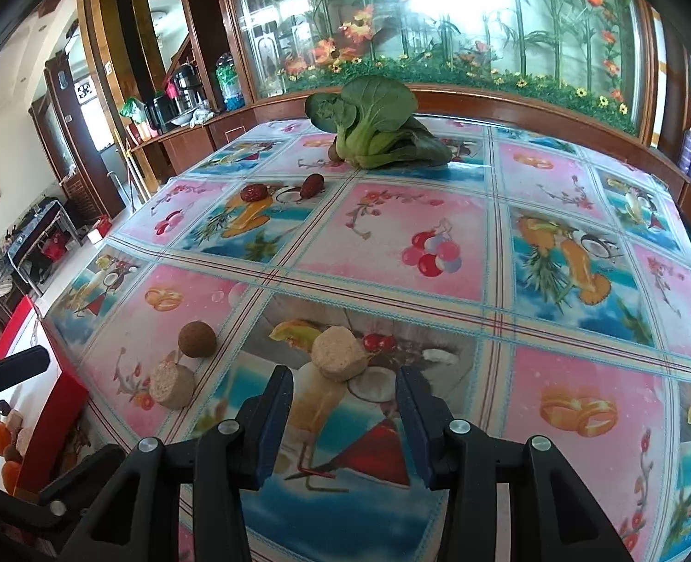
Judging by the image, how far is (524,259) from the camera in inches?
6.61

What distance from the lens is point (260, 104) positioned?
1095 millimetres

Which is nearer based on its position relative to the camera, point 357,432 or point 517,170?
point 357,432

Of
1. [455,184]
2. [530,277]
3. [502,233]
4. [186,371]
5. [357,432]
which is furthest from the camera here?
[455,184]

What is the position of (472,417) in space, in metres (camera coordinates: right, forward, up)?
(0.057, 0.107, -0.060)

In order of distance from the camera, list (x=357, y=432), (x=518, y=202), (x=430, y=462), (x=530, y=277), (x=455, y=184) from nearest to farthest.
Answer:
(x=430, y=462) → (x=357, y=432) → (x=530, y=277) → (x=518, y=202) → (x=455, y=184)

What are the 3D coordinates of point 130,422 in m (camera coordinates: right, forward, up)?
(-0.134, 0.121, -0.084)

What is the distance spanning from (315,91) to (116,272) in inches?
43.48

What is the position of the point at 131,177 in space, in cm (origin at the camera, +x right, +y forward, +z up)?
(-155.1, 154.0, 79.0)

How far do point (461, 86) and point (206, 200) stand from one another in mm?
1029

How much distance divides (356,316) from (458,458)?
10.1cm

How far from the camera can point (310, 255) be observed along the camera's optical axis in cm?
19.9

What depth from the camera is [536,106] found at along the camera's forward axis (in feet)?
2.321

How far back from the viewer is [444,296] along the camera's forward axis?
15.6cm

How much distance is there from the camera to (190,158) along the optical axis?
127.2cm

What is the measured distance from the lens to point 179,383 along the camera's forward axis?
123mm

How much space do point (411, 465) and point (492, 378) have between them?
0.183 feet

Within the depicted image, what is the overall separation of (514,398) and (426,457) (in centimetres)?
7.2

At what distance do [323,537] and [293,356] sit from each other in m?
0.092

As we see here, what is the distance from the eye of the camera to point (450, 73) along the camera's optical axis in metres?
0.822

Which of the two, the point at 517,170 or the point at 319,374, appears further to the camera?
the point at 517,170

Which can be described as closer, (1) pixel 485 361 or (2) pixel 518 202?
(1) pixel 485 361

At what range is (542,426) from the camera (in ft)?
0.311
